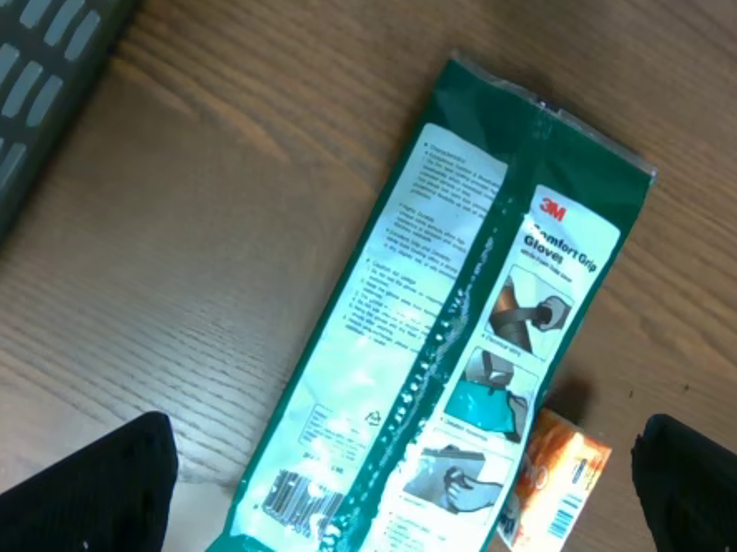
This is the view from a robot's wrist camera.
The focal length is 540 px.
Is the barcode at pixel (303, 502) sitting left or right of the fingertips? left
How far ahead along the tool axis is the barcode at pixel (303, 502) from the TCP? about 12 cm
In this image, how far are the gripper's fingertips from the green plastic glove packet at pixel (381, 474)? about 20 cm
Measure how far the barcode at pixel (303, 502) sits above or below the gripper's centerline in the wrist view. 17 cm down
